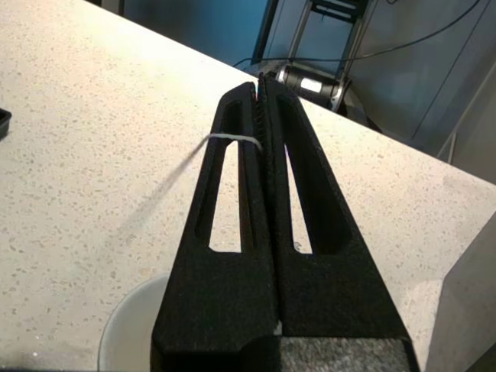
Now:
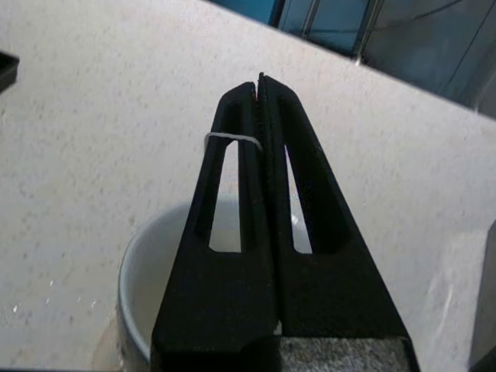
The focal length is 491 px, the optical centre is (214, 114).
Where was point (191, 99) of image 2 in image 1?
[172, 151]
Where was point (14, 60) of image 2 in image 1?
[6, 115]
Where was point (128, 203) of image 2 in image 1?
[110, 257]
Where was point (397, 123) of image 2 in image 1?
[365, 173]
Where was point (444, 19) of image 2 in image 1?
[425, 46]
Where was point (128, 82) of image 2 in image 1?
[113, 133]
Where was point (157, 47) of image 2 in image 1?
[141, 97]
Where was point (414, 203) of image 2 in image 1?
[376, 254]
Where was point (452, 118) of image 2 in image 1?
[416, 166]
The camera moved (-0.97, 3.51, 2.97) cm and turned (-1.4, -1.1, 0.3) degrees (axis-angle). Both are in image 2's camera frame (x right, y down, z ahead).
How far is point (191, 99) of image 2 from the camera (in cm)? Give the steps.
Match in image 1: (172, 151)
Lens distortion: small
With the camera's turn undone = (172, 151) rotated by (1.4, 1.1, -0.3) degrees = (182, 139)
Disparity in y = 139 - 99 = 40 px
Pixels from centre = 139 - 114 = 25 px
Depth = (focal length · move down - pixels from centre · move ahead) / disparity = (491 · 3.51 - 25 · 2.97) / 40 = (1723.41 - 74.25) / 40 = 1649.16 / 40 = 41.2 cm
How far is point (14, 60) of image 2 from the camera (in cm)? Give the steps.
Match in image 1: (6, 115)
Lens distortion: small
With the camera's turn undone = (6, 115) rotated by (1.4, 1.1, -0.3) degrees = (17, 104)
Disparity in y = 104 - 60 = 44 px
Pixels from centre = 104 - 114 = -10 px
Depth = (focal length · move down - pixels from centre · move ahead) / disparity = (491 · 3.51 - (-10) · 2.97) / 44 = (1723.41 - (-29.7)) / 44 = 1753.11 / 44 = 39.8 cm
